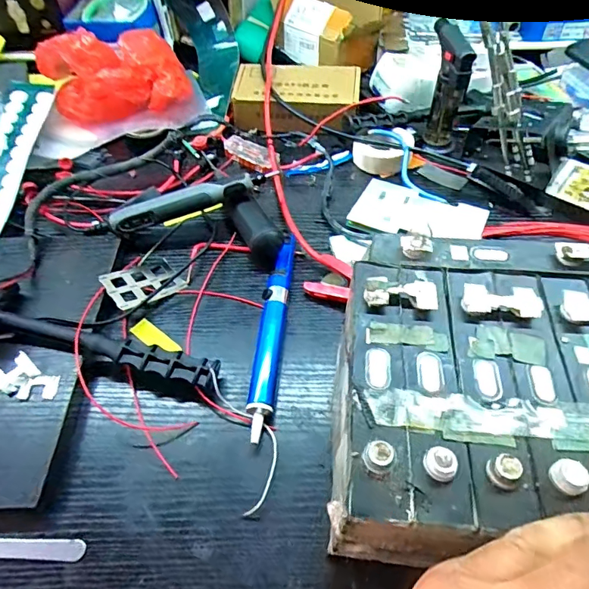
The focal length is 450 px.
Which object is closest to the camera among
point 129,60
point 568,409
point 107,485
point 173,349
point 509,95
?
point 568,409

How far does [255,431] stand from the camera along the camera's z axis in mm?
308

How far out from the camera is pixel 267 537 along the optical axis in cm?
27.7

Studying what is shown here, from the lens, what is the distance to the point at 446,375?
0.770ft

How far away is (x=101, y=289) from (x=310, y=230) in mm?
201

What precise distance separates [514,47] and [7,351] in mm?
702

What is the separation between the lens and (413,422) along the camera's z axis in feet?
0.713

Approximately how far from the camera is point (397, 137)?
1.641ft

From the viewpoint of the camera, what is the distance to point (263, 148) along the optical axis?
0.511m

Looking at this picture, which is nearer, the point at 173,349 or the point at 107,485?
the point at 107,485

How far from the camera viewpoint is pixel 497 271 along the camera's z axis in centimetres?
27.5

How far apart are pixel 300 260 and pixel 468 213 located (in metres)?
0.169

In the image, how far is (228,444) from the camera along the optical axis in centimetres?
31.6

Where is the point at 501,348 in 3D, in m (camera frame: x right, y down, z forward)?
(0.112, 0.029, 0.243)

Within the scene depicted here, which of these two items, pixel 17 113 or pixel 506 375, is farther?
pixel 17 113

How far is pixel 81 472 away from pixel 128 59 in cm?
43.5

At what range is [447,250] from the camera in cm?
28.6

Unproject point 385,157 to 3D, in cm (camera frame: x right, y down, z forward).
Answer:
(10.0, -15.0, 49.0)

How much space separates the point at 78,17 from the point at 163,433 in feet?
1.883

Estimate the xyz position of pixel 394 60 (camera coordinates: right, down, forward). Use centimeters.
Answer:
(12.2, -28.8, 55.1)

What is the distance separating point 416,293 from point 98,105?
17.44 inches

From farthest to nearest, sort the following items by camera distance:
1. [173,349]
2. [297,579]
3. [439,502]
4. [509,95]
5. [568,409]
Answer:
1. [509,95]
2. [173,349]
3. [297,579]
4. [568,409]
5. [439,502]

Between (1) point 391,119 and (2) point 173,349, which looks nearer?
(2) point 173,349
